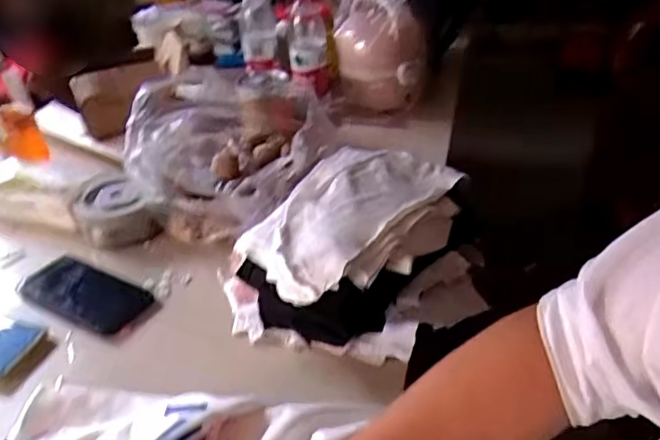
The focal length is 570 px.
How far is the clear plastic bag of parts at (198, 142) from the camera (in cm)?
81.3
